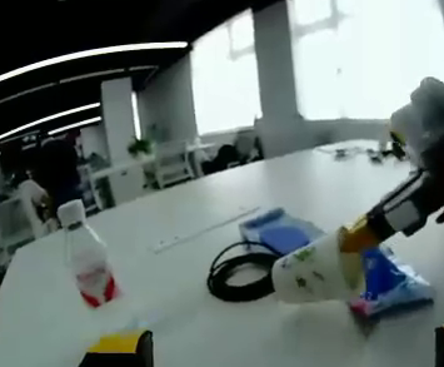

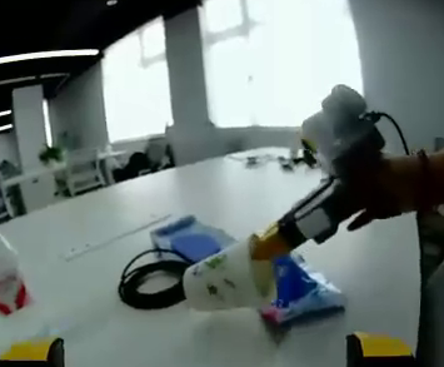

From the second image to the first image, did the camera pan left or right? left
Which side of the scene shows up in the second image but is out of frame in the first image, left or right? right
